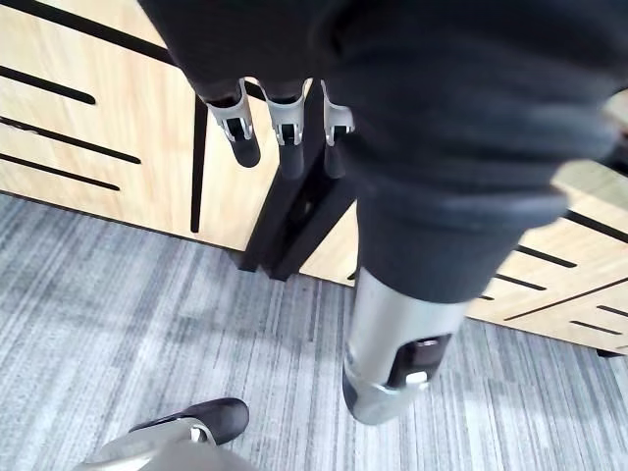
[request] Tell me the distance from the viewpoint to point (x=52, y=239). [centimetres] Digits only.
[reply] 65.6
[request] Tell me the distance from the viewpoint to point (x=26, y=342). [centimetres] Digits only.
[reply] 56.7
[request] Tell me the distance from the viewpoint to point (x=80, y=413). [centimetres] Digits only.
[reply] 54.8
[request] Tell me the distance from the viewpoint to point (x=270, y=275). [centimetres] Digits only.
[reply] 77.2
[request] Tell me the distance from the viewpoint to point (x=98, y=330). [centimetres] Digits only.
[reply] 61.4
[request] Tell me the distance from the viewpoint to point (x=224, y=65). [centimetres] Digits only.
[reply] 6.2
